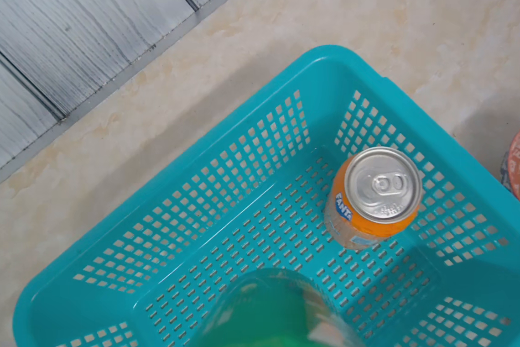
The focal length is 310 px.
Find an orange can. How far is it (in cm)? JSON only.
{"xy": [376, 193], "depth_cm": 21.2}
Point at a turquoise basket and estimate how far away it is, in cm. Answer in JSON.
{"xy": [458, 296], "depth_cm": 26.9}
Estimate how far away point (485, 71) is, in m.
0.348
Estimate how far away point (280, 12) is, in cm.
39.6
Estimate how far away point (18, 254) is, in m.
0.358
